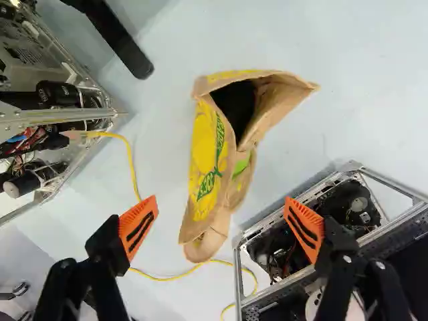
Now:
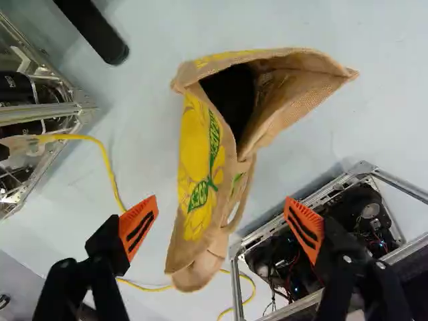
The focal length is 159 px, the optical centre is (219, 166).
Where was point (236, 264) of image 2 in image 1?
[238, 254]
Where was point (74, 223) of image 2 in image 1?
[97, 213]
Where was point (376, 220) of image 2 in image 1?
[365, 213]
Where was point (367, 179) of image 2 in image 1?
[356, 176]
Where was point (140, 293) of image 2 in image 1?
[150, 283]
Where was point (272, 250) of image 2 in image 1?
[271, 240]
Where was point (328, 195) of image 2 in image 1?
[321, 191]
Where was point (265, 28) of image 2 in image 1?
[263, 49]
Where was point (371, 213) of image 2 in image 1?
[360, 207]
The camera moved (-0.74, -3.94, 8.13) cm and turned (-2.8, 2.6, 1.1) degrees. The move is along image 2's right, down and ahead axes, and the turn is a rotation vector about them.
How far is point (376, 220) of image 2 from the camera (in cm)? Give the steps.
In image 1: (365, 213)
Lens distortion: too large to triangulate
Depth by eye ~ 46.3 cm
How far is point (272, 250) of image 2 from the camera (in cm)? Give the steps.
In image 1: (271, 240)
Lens distortion: small
With the camera's turn undone = (271, 240) rotated by (2.8, -2.6, -1.1) degrees = (263, 229)
Parallax in y = 229 - 250 = -21 px
Pixels from centre = 229 - 166 = 63 px
Depth = (focal length * move down - pixels from centre * move ahead) / parallax = (159 * (-3.94) - 63 * 8.13) / (-21) = (-626.46 - 512.19) / (-21) = -1138.65 / (-21) = 54.2 cm
